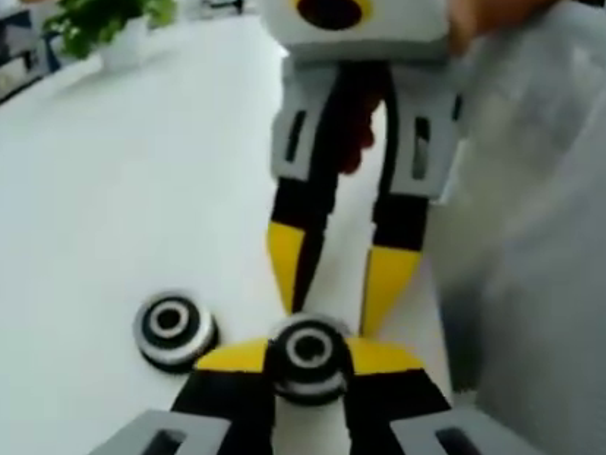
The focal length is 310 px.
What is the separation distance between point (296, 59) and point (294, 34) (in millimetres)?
32

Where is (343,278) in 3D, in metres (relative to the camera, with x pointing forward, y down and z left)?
(0.179, 0.030, -0.023)

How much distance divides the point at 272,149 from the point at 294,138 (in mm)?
12

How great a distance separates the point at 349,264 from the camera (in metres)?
0.187

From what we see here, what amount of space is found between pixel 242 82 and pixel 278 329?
42.6cm

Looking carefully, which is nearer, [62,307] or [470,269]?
[62,307]

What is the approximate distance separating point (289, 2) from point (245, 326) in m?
0.148

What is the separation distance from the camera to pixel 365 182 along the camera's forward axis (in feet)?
0.813

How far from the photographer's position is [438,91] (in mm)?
112

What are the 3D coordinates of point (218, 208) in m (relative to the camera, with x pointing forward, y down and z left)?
(0.226, -0.014, 0.063)

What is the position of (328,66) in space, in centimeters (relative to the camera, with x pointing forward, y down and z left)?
(13.1, -7.4, -1.2)

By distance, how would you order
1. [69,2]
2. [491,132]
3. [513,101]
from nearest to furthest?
[513,101] → [491,132] → [69,2]

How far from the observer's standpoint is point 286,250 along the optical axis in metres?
0.145

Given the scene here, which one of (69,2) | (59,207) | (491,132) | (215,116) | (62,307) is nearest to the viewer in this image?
(62,307)

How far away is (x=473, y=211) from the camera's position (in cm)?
21.1

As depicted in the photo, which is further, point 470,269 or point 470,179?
point 470,179

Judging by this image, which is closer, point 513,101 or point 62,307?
point 62,307

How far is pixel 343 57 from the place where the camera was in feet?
0.399

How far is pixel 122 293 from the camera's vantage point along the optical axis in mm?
168

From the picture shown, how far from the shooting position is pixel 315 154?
0.140 meters

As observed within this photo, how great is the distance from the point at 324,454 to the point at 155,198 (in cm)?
21.9

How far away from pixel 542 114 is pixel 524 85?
0.097 feet

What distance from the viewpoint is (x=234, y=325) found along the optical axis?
15.7 centimetres
